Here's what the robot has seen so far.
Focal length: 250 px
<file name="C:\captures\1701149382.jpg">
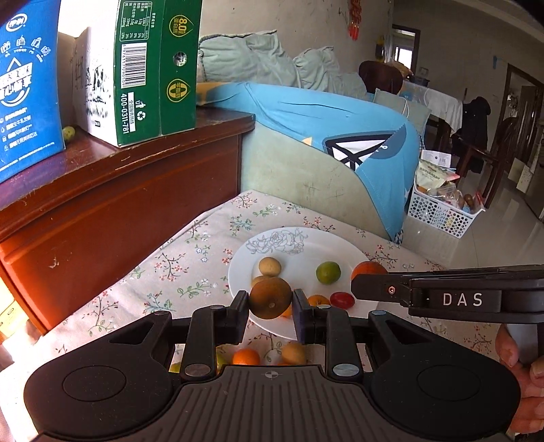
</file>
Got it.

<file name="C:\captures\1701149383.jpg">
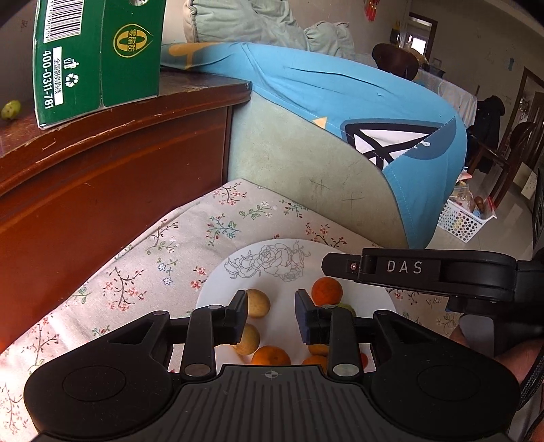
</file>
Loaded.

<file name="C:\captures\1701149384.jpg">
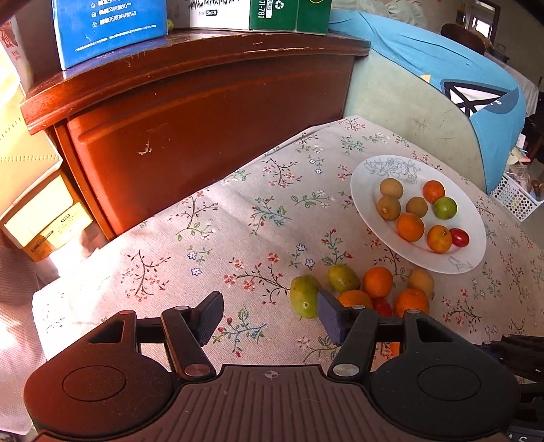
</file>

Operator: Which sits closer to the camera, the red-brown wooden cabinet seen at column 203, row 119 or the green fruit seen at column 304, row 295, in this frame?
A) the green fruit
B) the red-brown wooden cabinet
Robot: A
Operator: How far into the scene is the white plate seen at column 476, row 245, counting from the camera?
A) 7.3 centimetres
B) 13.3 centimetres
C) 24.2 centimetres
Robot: C
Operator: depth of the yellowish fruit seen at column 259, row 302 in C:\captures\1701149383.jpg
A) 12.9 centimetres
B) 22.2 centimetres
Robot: B
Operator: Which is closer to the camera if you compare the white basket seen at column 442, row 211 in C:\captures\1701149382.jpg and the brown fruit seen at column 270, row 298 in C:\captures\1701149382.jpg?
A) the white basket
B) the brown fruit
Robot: B
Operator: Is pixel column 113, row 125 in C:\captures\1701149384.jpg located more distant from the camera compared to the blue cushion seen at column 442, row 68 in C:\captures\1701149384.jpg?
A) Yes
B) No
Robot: B
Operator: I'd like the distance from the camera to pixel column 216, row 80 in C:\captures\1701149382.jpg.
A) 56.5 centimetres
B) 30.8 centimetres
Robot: A
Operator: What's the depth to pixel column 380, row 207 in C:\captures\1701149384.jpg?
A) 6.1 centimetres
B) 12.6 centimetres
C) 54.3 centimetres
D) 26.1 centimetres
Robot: D
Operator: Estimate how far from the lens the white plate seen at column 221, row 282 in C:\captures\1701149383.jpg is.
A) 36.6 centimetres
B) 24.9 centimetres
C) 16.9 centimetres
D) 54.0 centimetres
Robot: B
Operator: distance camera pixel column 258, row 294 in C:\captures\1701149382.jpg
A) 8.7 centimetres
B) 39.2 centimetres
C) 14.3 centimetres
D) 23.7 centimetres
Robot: C
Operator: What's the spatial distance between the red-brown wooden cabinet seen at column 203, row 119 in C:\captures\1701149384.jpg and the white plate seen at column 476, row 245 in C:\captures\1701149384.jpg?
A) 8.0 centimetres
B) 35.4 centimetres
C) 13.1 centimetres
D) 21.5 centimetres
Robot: B
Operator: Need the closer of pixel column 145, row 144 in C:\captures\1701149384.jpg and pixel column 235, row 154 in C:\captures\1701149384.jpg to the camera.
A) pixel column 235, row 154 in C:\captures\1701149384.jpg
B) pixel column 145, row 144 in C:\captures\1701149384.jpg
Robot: B
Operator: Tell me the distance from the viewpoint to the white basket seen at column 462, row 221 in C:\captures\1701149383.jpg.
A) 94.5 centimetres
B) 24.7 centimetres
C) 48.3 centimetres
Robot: A
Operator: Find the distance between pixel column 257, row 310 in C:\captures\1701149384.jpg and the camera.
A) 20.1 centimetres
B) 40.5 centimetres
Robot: A
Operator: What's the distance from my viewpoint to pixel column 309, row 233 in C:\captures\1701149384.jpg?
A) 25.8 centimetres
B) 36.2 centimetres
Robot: A
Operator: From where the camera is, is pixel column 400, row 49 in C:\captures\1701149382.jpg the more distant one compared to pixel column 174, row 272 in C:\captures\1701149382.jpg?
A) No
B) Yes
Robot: B
